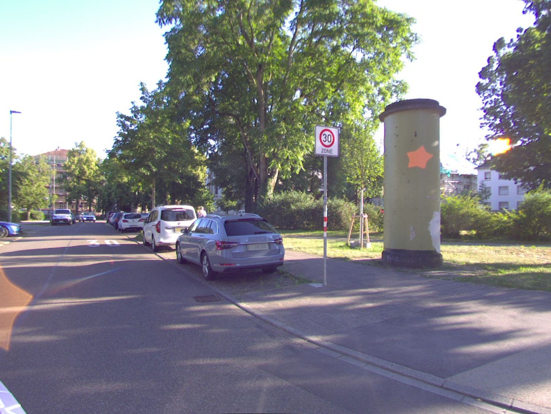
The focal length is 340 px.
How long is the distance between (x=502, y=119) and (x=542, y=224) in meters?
42.9

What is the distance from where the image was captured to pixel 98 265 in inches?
381

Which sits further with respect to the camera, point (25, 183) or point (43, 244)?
point (25, 183)

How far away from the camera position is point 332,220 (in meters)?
21.7

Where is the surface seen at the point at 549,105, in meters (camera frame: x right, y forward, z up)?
(8.54, 11.19, 3.08)

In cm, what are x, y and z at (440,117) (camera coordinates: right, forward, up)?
(425, 912, 226)

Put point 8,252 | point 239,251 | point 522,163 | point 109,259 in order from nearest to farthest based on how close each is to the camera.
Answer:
point 239,251 < point 109,259 < point 8,252 < point 522,163

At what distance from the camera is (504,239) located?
16878 mm

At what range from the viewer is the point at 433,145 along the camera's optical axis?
8.94 m

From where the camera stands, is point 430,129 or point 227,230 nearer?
point 227,230

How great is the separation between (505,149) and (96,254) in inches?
2098

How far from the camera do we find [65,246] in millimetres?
15162

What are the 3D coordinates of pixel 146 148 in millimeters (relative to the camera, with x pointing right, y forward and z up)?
(-7614, 19908, 3339)

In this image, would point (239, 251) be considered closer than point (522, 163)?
Yes

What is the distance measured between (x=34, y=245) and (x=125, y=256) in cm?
718

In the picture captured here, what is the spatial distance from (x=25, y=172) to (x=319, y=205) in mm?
54704

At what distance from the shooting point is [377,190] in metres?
49.8

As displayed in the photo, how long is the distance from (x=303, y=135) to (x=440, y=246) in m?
13.8

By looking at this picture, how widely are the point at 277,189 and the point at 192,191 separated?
14514 mm

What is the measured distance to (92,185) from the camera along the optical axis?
76.2 metres

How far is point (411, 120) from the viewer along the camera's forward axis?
29.1 ft

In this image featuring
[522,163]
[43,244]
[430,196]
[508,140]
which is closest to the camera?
[430,196]

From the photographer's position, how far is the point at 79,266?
9.26 metres
